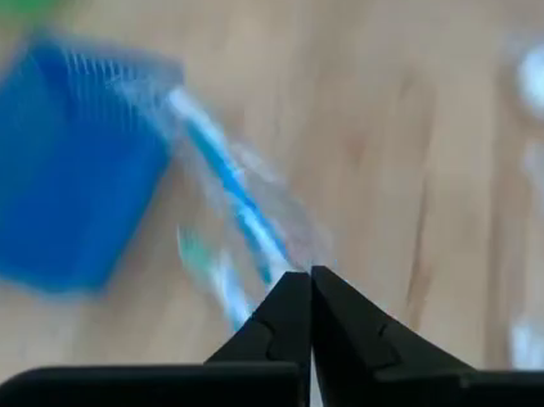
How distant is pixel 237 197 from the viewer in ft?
0.938

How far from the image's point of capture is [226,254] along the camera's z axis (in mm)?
266

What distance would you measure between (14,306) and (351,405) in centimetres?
24.8

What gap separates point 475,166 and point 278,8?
22.0 cm

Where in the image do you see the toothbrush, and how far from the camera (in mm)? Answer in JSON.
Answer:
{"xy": [233, 190], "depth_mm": 288}

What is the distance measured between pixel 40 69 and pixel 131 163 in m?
0.087

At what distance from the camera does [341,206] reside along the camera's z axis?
0.932 feet

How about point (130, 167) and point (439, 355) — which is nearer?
point (439, 355)

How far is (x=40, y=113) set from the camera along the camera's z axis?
0.289 m

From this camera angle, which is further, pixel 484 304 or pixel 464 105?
pixel 464 105

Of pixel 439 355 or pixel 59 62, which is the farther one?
pixel 59 62

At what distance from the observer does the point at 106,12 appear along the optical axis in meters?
0.374

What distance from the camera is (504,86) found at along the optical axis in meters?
0.338

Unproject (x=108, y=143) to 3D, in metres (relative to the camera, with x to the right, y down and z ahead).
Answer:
(-0.119, -0.044, 0.303)

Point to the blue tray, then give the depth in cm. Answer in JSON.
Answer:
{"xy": [35, 184], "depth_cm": 28.6}

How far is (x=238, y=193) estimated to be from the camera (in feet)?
0.944

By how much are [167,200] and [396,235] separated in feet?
0.509

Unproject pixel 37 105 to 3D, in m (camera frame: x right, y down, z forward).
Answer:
(-0.162, -0.068, 0.285)

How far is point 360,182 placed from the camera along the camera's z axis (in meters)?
0.293
